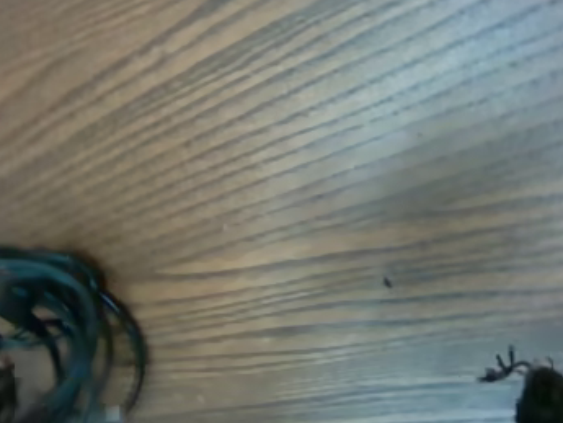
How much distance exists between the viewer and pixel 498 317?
21.8 centimetres

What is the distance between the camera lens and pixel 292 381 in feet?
0.82

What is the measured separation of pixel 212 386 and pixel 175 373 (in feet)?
0.07

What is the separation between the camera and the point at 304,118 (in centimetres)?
23.3

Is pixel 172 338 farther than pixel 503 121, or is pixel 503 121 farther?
pixel 172 338

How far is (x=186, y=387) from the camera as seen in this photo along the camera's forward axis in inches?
10.50

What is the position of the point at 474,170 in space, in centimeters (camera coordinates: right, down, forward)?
(7.8, -1.7, 21.4)

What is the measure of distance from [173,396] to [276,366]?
59 millimetres

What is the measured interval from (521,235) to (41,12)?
0.25 metres

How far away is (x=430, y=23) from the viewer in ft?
0.70

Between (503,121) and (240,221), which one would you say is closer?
(503,121)

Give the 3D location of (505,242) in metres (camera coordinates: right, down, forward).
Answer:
(0.090, 0.012, 0.214)

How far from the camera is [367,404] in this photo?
0.24m

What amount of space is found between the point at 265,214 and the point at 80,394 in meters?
0.14

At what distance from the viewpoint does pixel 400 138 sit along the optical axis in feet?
0.73

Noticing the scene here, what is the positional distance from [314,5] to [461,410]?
0.18 m

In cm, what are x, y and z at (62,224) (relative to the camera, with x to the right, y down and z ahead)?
(-11.6, 0.7, 27.9)

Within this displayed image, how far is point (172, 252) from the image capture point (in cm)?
26.1

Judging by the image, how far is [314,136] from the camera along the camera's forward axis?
0.23 m

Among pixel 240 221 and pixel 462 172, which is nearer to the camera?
pixel 462 172

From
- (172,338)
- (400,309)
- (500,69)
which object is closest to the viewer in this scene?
(500,69)

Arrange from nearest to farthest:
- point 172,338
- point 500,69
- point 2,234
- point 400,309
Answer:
point 500,69 < point 400,309 < point 172,338 < point 2,234

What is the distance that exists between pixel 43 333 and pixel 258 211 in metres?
0.14
